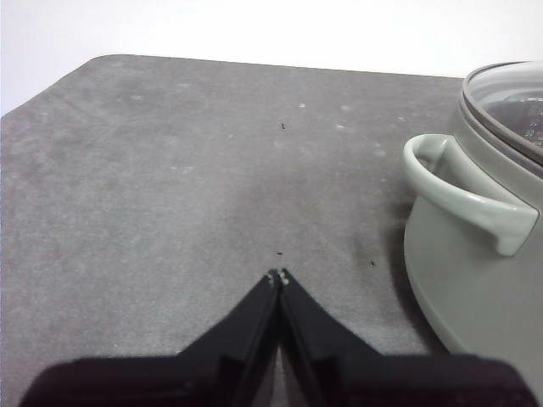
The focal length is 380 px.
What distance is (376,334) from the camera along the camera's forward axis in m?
0.250

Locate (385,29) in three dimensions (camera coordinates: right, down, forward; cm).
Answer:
(19.6, -32.0, 70.7)

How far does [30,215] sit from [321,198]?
0.830ft

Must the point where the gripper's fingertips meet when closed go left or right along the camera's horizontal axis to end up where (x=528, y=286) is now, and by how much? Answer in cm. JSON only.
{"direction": "right", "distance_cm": 10.7}

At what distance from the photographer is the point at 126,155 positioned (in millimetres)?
414

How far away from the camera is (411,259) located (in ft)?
0.834

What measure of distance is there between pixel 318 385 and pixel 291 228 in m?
0.265

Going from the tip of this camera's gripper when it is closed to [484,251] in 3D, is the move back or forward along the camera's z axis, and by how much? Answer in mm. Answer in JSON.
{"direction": "forward", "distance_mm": 50}

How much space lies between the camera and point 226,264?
0.291m

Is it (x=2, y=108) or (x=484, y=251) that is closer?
(x=484, y=251)

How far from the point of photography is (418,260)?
0.793ft

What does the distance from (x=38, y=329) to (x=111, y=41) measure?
626mm

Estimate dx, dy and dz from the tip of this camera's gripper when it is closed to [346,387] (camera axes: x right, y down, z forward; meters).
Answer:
(0.009, -0.002, -0.081)

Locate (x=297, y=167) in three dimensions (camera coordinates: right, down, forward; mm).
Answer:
(21, -40, 420)

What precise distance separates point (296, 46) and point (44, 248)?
581mm

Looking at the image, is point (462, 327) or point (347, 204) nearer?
point (462, 327)

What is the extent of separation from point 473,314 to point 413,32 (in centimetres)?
65.3

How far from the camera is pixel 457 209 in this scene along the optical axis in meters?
0.165

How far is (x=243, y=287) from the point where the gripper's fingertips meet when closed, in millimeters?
147

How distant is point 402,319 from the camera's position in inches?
10.29

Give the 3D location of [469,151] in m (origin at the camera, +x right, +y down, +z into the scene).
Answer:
(0.096, -0.027, 0.194)

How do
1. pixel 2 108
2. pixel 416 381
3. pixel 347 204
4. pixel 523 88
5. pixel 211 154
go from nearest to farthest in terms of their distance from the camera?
pixel 416 381, pixel 523 88, pixel 347 204, pixel 211 154, pixel 2 108

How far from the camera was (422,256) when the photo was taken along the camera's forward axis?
23.8 centimetres

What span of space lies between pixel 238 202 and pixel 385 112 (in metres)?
0.317

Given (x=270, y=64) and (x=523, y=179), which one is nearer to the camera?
(x=523, y=179)

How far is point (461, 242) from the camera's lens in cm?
19.7

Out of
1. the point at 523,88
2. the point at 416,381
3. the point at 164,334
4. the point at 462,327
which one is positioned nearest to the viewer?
the point at 416,381
